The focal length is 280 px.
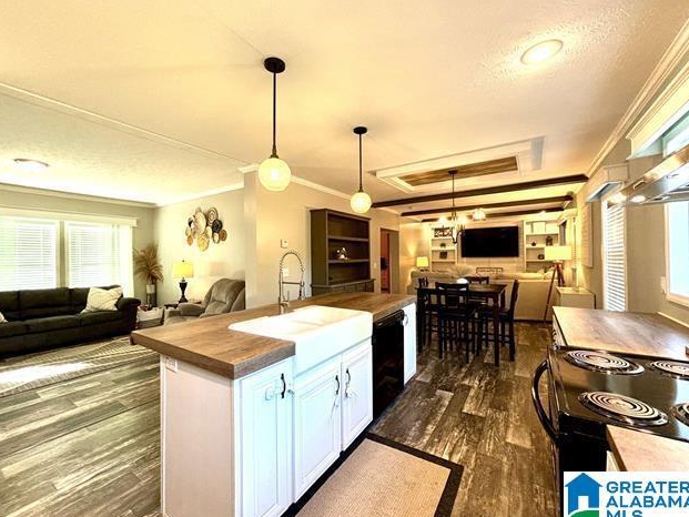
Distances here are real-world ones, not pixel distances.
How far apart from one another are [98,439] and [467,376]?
134 inches

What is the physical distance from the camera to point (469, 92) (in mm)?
2098

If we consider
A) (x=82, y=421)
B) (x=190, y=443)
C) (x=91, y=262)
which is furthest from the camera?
(x=91, y=262)

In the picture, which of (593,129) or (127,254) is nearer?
(593,129)

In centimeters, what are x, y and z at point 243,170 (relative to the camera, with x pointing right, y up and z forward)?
(-138, 121, 384)

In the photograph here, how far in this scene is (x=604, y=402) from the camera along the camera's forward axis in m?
0.93

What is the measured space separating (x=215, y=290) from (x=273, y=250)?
1.47 meters

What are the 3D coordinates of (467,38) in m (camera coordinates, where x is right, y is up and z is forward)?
(0.67, 1.21, 1.55)

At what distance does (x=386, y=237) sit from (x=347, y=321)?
633cm

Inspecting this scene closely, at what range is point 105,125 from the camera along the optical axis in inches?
102

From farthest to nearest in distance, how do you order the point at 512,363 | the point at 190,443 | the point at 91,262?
the point at 91,262 > the point at 512,363 > the point at 190,443

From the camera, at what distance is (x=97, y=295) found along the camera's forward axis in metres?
4.82

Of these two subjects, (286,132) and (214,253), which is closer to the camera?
(286,132)

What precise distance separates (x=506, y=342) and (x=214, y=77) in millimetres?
4659

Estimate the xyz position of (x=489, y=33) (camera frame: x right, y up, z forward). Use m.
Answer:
(0.78, 1.21, 1.52)

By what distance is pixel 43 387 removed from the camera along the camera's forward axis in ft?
9.75

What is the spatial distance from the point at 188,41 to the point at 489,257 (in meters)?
9.43

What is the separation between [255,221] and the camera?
369 cm

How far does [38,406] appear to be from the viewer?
2.60m

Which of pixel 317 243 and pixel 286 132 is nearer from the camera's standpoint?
pixel 286 132

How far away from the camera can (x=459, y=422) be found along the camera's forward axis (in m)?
2.33

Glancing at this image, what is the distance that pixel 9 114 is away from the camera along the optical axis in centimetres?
234

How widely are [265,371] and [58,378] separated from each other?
354 cm
